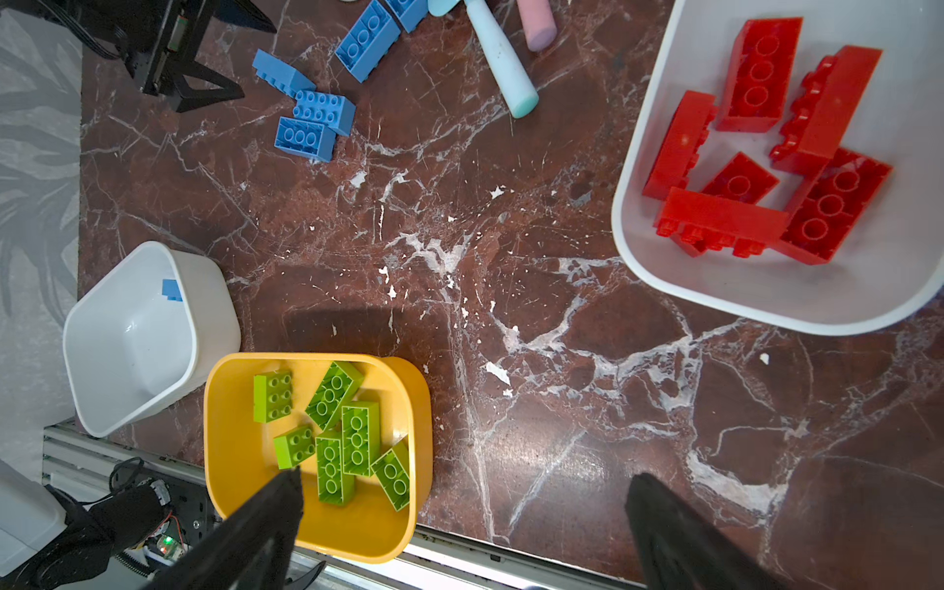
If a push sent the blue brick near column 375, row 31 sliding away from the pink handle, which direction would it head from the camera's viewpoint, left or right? left
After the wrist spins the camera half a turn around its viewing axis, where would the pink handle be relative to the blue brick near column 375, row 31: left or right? left
